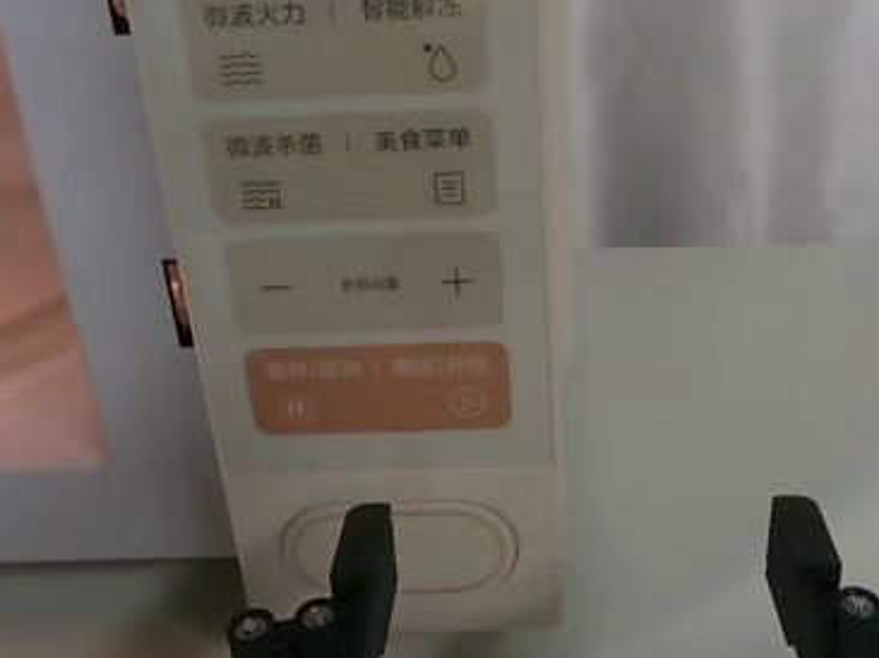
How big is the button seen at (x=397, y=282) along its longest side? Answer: 58 millimeters
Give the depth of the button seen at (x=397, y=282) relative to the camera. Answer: 203 millimeters
